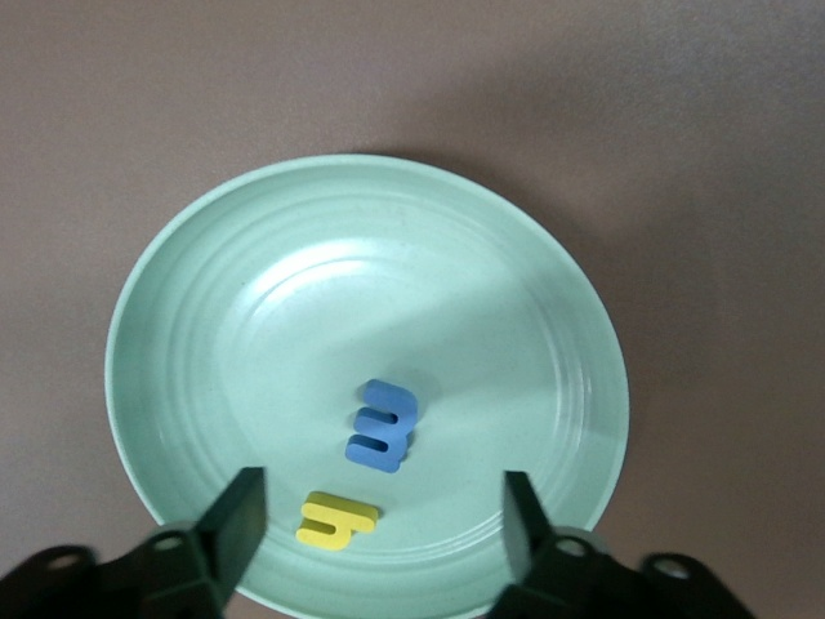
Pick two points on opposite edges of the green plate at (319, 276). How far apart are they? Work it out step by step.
Real span ≈ 19.5 cm
Opposite edges: (106, 386), (625, 386)
Apparent span = 625 - 106 = 519 px
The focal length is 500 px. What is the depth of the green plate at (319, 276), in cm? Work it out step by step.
Depth = focal length · real span / apparent span = 500 · 19.5 / 519 = 18.8 cm
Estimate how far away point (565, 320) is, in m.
0.18
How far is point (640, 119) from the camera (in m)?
0.18
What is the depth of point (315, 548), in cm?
23.1
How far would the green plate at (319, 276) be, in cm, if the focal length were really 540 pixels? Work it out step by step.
Depth = focal length · real span / apparent span = 540 · 19.5 / 519 = 20.3 cm
